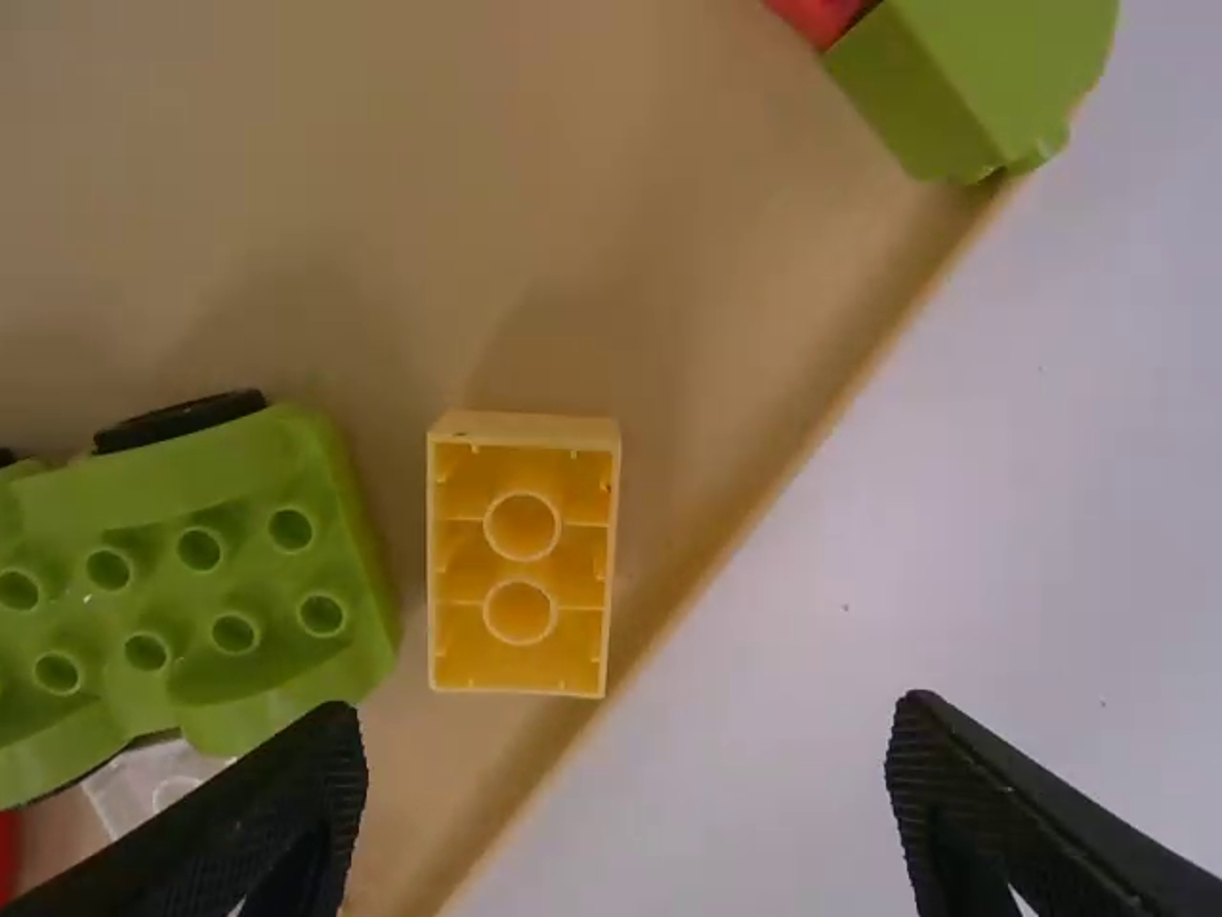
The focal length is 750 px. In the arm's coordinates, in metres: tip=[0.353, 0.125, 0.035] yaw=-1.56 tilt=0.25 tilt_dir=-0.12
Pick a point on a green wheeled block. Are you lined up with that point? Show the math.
Green wheeled block: pixel (201, 575)
Spot straight below the gripper: (623, 606)
Error right in the picture: about -0.073 m
Error up in the picture: about 0.008 m
Picture right, in the arm's axes = (cos(yaw), sin(yaw)) = (cos(-1.56), sin(-1.56)) = (0.011, -1.000)
Picture up, in the arm's axes = (-sin(yaw), cos(yaw)) = (1.000, 0.011)
Move = error right * picture right + error up * picture up = -0.073 * (0.011, -1.000) + 0.008 * (1.000, 0.011) = (0.007, 0.073) m
Target = tip + move = (0.353, 0.125) + (0.007, 0.073) = (0.360, 0.198) m
Distance to move = sqrt(0.007^2 + 0.073^2) = 0.073 m
Lined up (within 0.02 m)? 0.073 >= 0.02, so no
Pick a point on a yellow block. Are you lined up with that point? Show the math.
Yellow block: pixel (520, 554)
Spot straight below the gripper: (623, 606)
Error right in the picture: about -0.018 m
Error up in the picture: about 0.011 m
Picture right, in the arm's axes = (cos(yaw), sin(yaw)) = (cos(-1.56), sin(-1.56)) = (0.011, -1.000)
Picture up, in the arm's axes = (-sin(yaw), cos(yaw)) = (1.000, 0.011)
Move = error right * picture right + error up * picture up = -0.018 * (0.011, -1.000) + 0.011 * (1.000, 0.011) = (0.011, 0.018) m
Target = tip + move = (0.353, 0.125) + (0.011, 0.018) = (0.364, 0.143) m
Distance to move = sqrt(0.011^2 + 0.018^2) = 0.021 m
Lined up (within 0.02 m)? 0.021 >= 0.02, so no
